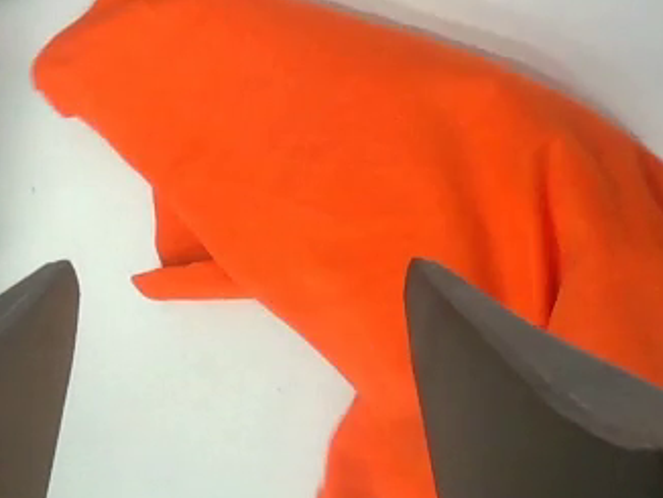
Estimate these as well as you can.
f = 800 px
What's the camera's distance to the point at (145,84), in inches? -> ~19.9 in
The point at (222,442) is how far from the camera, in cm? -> ~53.7 cm
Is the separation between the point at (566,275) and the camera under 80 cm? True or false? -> true
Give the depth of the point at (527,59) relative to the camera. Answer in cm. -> ~38.4 cm
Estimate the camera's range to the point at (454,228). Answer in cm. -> ~38.7 cm
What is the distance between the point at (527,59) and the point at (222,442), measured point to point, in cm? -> ~31.5 cm
